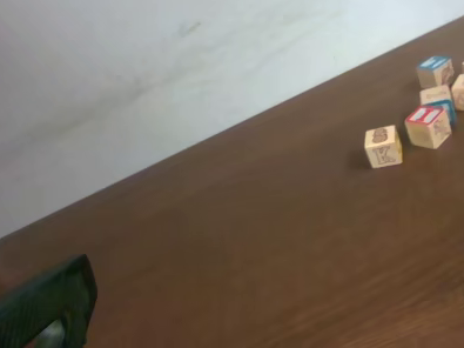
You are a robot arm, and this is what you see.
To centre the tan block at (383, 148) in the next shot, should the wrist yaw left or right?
right
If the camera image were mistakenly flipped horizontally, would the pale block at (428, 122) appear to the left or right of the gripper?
left
